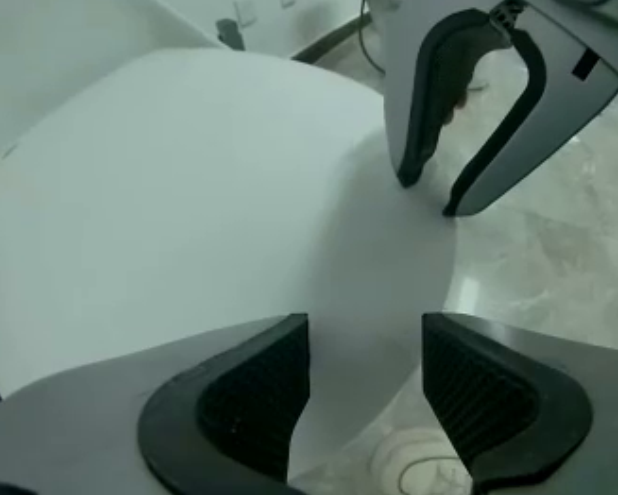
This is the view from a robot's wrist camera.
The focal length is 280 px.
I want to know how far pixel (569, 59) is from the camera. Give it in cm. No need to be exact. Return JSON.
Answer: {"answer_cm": 6}
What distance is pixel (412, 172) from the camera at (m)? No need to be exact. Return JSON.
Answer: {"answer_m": 0.14}
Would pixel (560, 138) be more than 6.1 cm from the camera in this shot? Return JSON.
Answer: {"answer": true}
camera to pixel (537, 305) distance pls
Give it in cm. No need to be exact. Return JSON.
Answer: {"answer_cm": 49}
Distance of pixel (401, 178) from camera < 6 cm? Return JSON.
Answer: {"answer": false}
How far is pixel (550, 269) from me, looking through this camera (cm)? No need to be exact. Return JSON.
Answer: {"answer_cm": 52}
